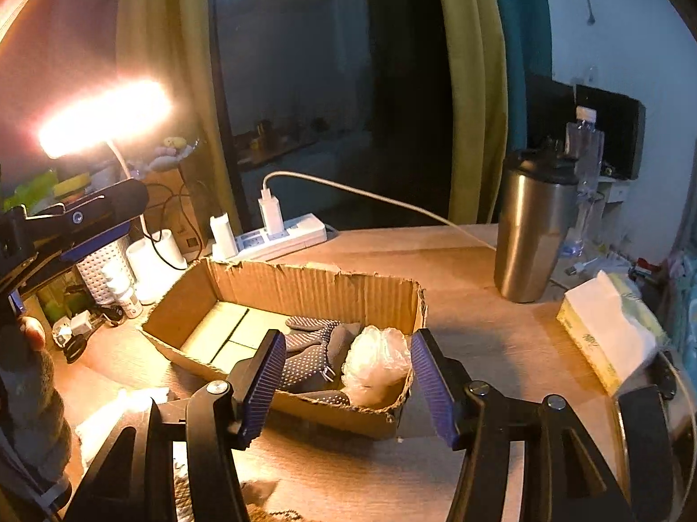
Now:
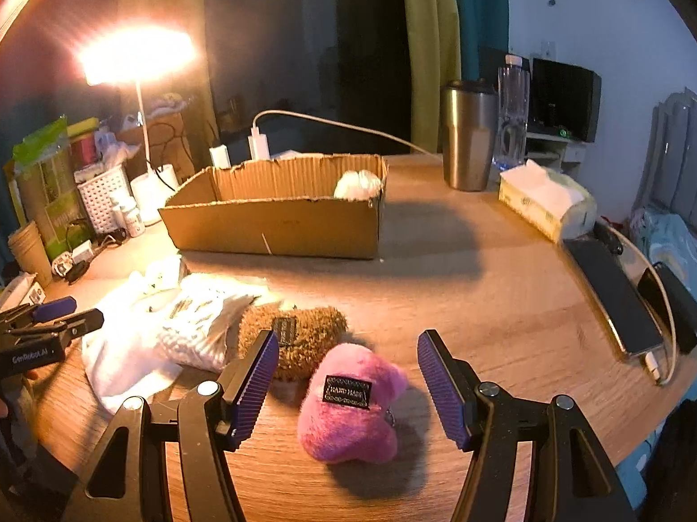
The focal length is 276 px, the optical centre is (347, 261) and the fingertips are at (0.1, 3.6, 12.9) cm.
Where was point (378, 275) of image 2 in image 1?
[392, 466]
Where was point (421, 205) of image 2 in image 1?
[463, 331]
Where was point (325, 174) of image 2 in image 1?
[341, 294]
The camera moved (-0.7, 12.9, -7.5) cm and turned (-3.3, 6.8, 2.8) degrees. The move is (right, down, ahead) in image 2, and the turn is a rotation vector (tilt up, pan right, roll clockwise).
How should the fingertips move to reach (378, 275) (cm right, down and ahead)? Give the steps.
Same point in image 1: (392, 466)
Lens distortion: too large to triangulate
Depth by eye ≈ 24.9 cm
Right of the camera = (x − centre x) × depth / focal length = (378 − 347) × 24.9 / 276 = 2.8 cm
Down from the camera = (y − centre y) × depth / focal length = (275 − 261) × 24.9 / 276 = 1.3 cm
Offset = (right, down, depth) − fingertips = (2.8, 1.3, 24.9) − (0.1, 3.6, 12.9) = (2.7, -2.3, 12.0) cm
Between the fingers? no
